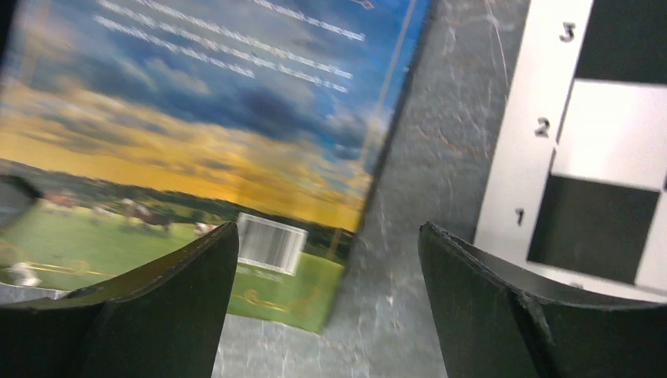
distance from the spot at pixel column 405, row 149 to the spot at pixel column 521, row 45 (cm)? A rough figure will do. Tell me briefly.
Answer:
~6 cm
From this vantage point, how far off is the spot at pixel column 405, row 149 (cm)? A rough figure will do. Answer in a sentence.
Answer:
It's about 16 cm away.
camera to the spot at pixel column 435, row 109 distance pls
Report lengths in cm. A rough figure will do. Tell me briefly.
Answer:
15 cm, roughly.
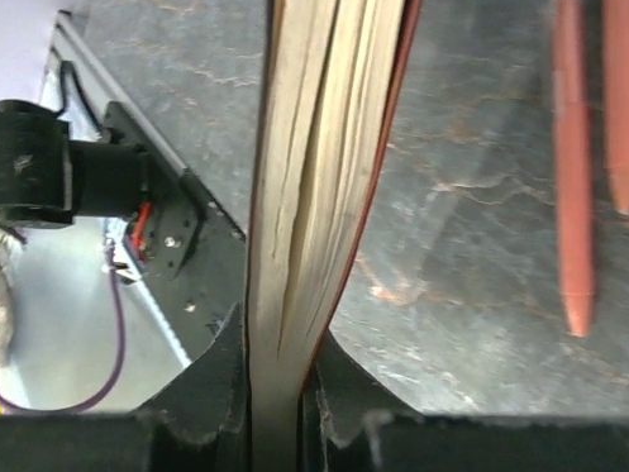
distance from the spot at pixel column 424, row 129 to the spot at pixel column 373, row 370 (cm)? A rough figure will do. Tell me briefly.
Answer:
~13 cm
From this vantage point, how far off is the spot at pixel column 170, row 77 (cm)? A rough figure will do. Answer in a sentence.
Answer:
It's about 46 cm away.
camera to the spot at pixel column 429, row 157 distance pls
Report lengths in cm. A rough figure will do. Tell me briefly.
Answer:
28 cm, roughly.
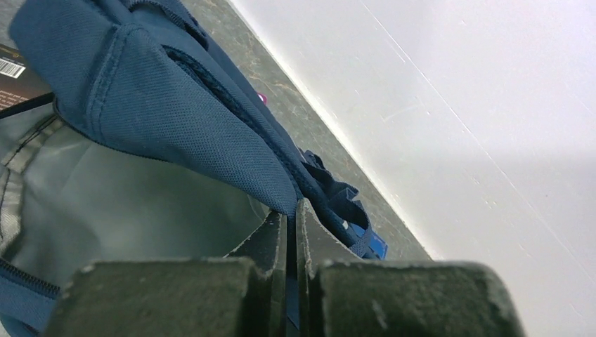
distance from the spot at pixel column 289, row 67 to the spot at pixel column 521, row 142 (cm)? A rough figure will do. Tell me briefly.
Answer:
~53 cm
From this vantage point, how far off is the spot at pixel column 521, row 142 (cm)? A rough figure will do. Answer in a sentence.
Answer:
It's about 56 cm away.
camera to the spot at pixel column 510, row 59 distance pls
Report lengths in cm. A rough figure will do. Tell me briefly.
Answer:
53 cm, roughly.
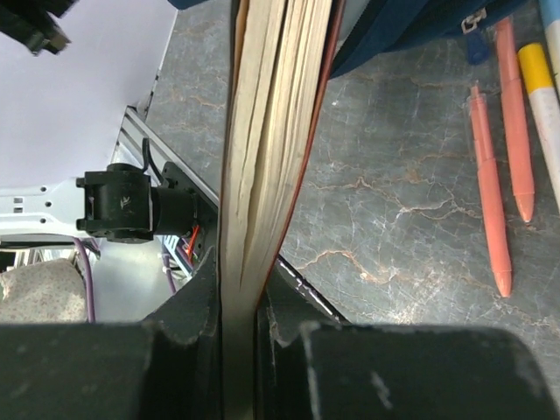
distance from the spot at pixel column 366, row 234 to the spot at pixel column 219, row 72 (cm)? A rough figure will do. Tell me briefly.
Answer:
~30 cm
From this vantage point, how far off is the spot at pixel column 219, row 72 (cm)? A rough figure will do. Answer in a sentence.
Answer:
It's about 50 cm away.
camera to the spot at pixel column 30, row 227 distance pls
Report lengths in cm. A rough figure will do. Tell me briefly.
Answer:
37 cm, roughly.
